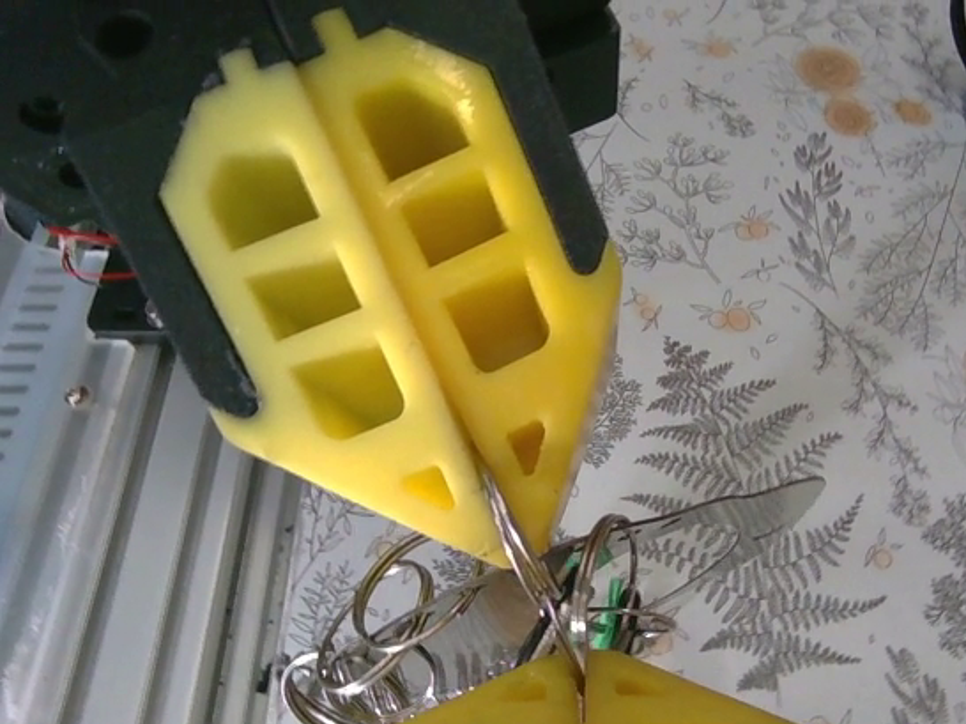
the key blade at [763, 514] along-axis distance ahead of gripper (m) = 0.18
the rail at [107, 531] along-axis offset from fingertips (m) = 0.17
L/R of the rail at [107, 531] w.r.t. gripper = left
fingertip-to-key blade at [763, 514] lateral offset (m; positive means left) = -0.08
